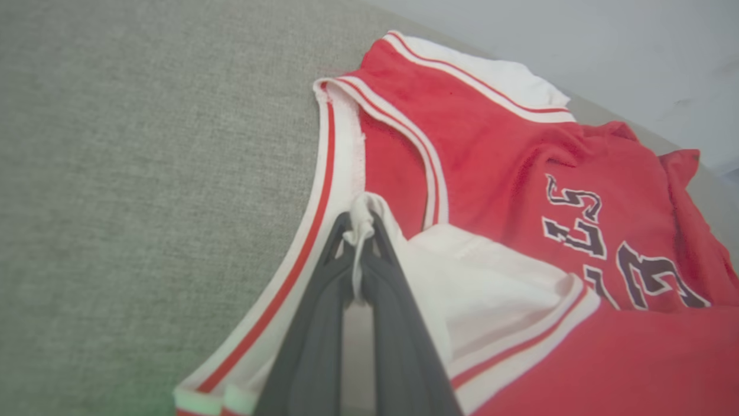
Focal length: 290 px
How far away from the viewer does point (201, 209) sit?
0.108 meters.
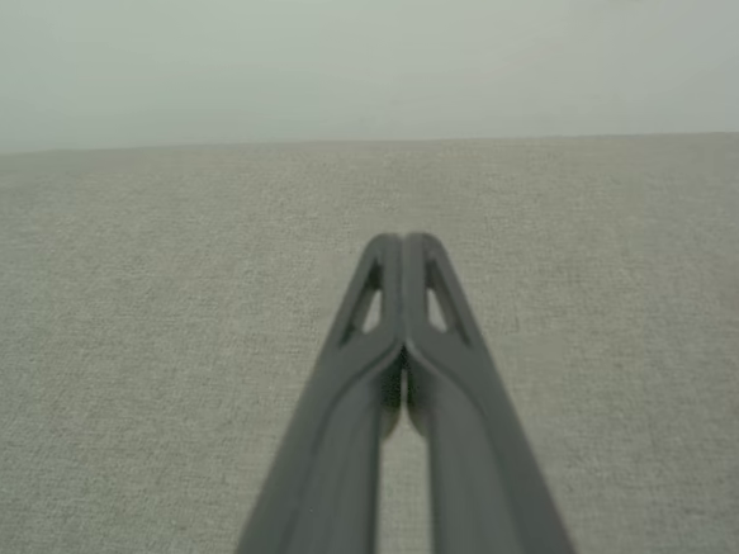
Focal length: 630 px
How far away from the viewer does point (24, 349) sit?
0.335 meters.
